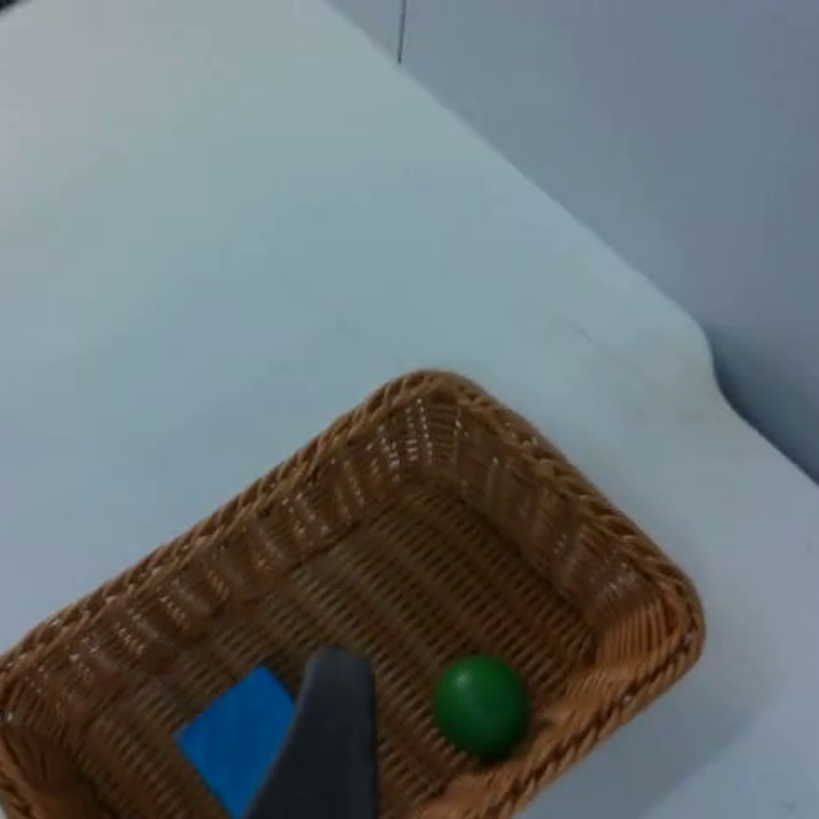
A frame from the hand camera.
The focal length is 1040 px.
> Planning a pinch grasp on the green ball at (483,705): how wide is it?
1.7 inches or so.
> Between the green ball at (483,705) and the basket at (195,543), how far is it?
About 5.9 inches.
